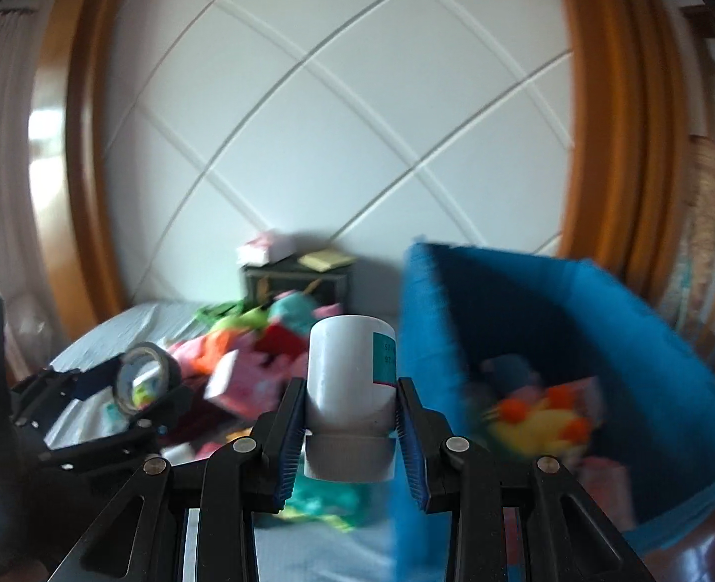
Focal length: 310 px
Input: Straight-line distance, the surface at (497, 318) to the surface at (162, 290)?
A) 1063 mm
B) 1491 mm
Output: A
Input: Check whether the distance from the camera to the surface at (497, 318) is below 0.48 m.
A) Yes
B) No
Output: B
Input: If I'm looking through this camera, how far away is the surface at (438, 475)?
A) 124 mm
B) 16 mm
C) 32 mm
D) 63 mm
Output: D
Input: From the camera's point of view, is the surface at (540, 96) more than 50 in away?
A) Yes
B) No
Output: B
